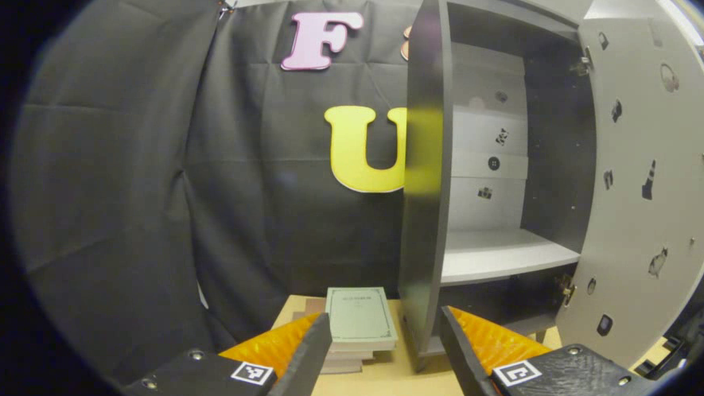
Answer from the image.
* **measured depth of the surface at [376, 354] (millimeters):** 589
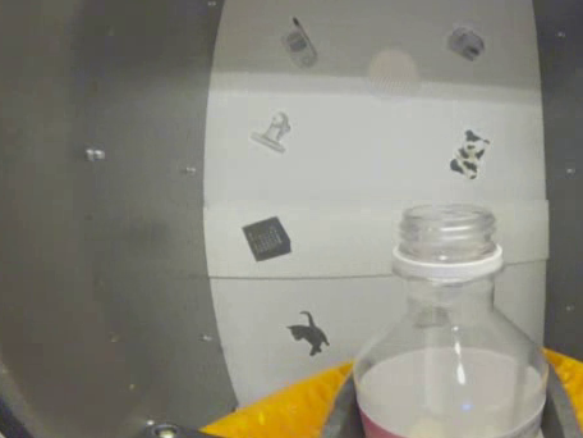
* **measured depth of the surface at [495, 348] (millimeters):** 99
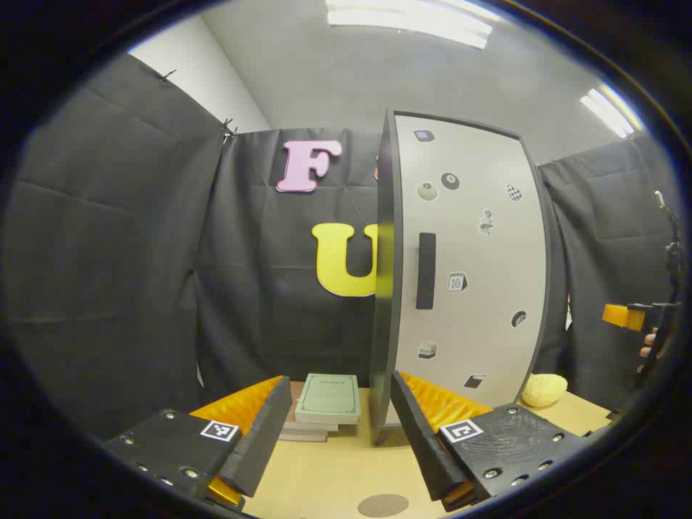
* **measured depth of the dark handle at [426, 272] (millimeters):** 401
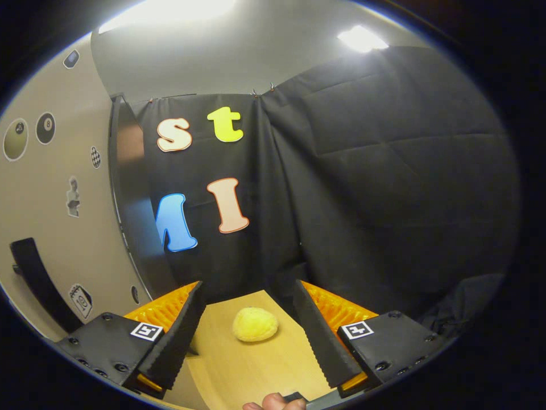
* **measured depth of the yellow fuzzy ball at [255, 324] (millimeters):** 486
